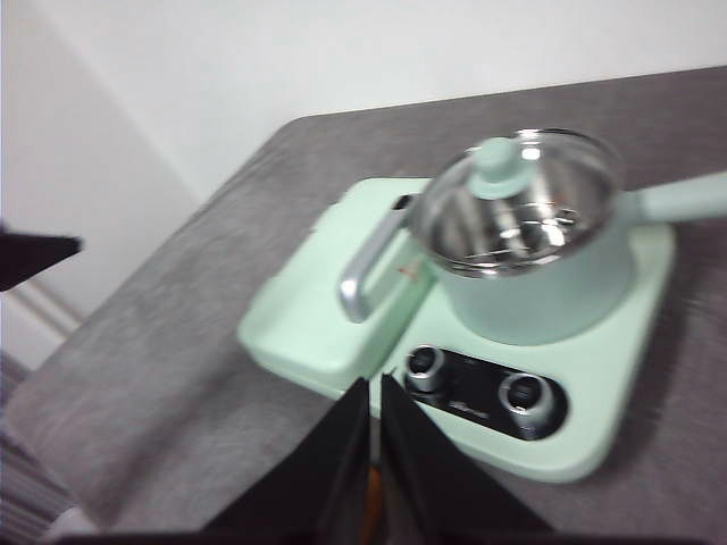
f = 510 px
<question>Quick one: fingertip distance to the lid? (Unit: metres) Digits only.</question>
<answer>0.291</answer>
